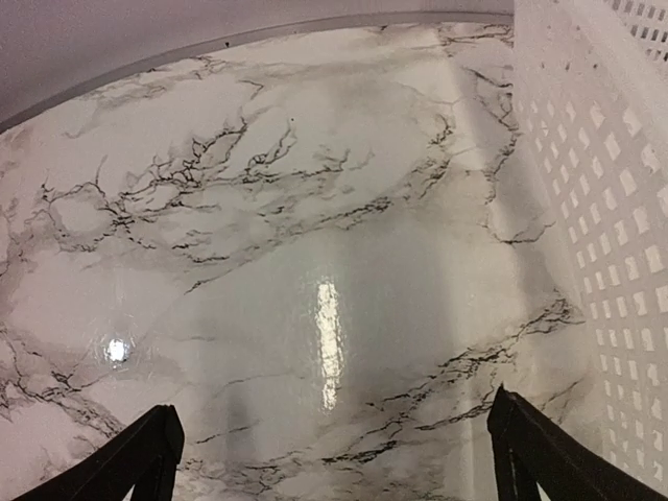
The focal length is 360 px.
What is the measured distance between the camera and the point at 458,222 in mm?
150

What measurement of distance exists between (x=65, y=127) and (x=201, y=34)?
0.378 feet

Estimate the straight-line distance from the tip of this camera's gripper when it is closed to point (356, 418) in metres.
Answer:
0.044

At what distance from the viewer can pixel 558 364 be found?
128mm

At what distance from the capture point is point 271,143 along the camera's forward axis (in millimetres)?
171

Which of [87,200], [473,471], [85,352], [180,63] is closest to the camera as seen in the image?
[473,471]

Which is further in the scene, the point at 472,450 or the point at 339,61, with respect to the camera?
the point at 339,61

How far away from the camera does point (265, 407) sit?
13.7cm

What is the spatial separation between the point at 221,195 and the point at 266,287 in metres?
0.051

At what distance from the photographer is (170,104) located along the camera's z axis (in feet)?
0.614

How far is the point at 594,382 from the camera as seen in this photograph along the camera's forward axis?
4.84 inches

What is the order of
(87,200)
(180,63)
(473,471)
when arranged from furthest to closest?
(180,63), (87,200), (473,471)

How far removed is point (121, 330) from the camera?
0.152 m

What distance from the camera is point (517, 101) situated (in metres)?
0.154

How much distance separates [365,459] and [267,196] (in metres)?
0.122

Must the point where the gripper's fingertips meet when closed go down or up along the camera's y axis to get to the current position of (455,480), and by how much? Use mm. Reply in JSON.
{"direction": "down", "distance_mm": 44}

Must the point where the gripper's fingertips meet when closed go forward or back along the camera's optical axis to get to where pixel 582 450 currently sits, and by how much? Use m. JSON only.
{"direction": "back", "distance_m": 0.035}

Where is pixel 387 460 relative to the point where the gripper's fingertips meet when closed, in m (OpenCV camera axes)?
(0.024, 0.034, 0.032)

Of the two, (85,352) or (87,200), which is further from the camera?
(87,200)

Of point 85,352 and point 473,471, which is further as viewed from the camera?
point 85,352

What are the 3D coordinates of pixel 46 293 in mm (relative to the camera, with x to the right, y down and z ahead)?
(-160, 26, 162)

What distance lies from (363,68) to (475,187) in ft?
0.291

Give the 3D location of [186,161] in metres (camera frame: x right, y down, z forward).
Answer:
(-0.072, -0.045, 0.174)

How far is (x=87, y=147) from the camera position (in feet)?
0.614

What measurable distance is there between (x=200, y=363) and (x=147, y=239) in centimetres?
6.7

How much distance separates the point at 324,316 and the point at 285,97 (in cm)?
11.4

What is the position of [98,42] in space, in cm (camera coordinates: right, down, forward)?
(-15.8, -14.3, 18.7)
